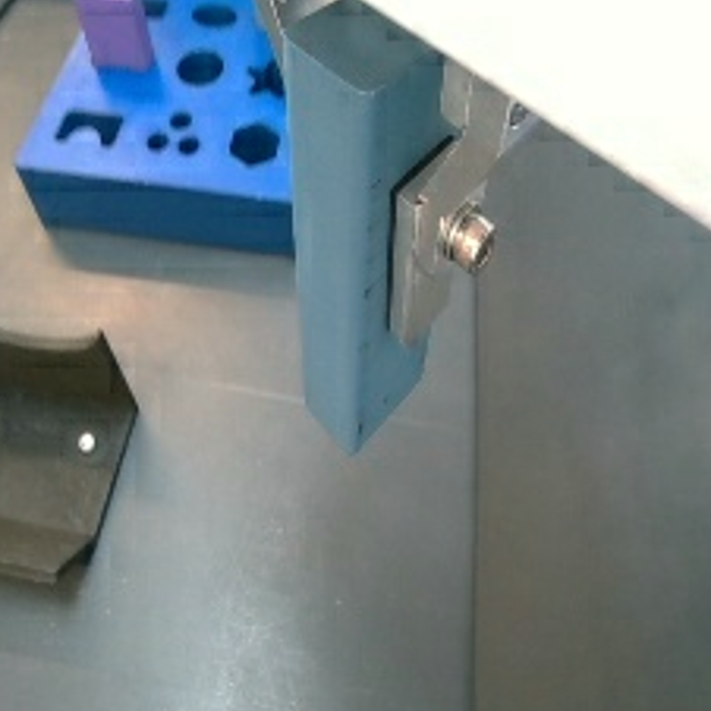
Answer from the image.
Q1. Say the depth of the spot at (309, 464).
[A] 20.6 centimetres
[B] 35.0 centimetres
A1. [B] 35.0 centimetres

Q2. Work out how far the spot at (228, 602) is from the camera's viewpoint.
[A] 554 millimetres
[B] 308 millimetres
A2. [B] 308 millimetres

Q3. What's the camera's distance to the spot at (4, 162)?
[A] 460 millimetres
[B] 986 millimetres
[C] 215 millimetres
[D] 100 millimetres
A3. [A] 460 millimetres

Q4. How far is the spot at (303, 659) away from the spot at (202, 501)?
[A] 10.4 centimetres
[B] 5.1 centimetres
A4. [A] 10.4 centimetres

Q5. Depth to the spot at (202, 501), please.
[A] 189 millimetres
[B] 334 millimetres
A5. [B] 334 millimetres

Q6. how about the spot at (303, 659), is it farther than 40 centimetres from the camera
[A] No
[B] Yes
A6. [A] No

